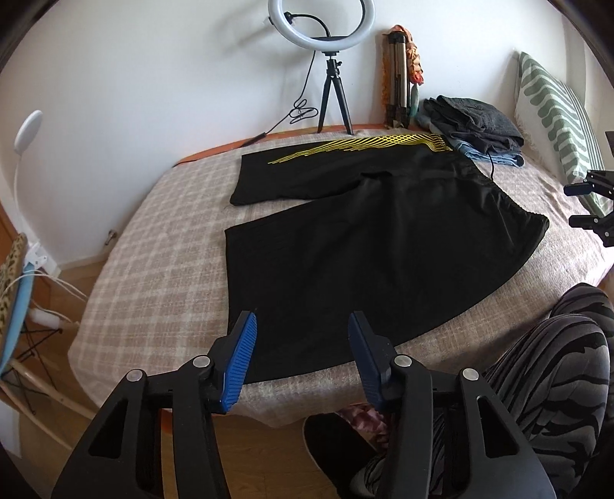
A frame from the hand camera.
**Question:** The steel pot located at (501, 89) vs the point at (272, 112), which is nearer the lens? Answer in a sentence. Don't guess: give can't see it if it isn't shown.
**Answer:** can't see it

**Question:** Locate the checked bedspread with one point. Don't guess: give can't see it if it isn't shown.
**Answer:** (161, 246)

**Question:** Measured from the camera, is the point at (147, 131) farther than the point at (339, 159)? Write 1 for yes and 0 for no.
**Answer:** 1

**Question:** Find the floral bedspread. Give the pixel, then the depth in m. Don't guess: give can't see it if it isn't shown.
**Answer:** can't see it

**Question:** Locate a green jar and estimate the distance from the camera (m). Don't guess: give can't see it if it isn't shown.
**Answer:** can't see it

